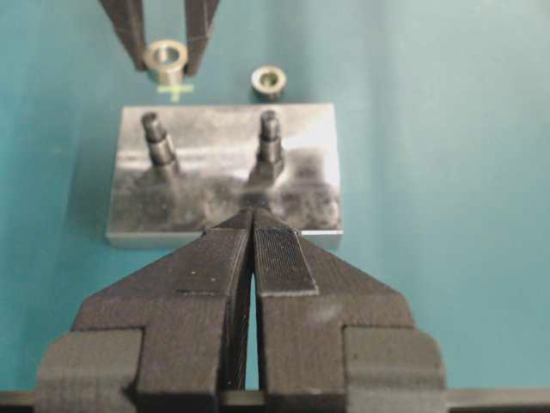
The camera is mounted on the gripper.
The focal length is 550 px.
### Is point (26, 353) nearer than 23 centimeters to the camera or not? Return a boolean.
false

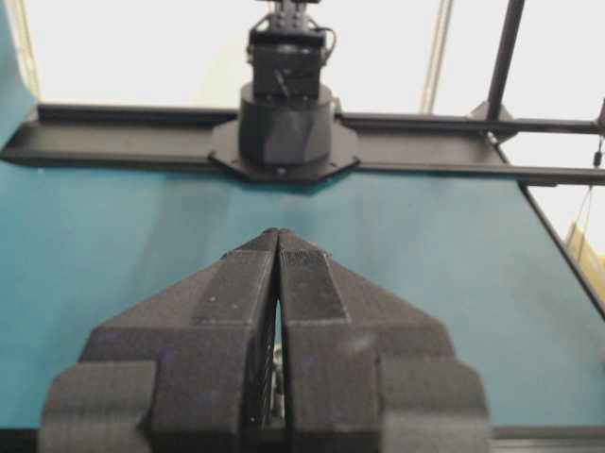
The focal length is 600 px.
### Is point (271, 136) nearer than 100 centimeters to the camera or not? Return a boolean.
true

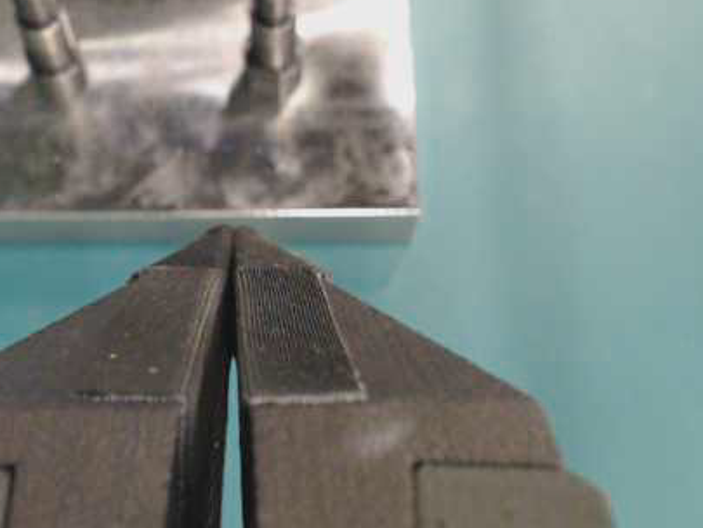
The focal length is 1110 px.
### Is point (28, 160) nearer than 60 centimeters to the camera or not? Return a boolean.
true

